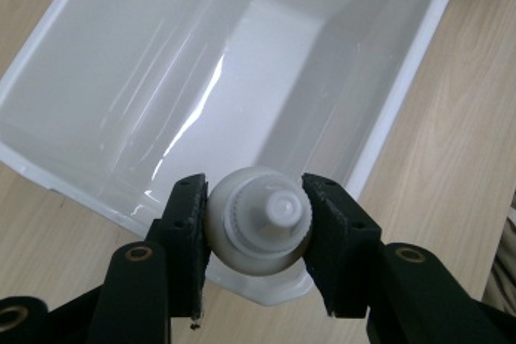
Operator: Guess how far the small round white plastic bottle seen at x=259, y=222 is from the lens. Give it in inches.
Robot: 3.1 in
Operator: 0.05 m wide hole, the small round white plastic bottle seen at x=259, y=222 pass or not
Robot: yes
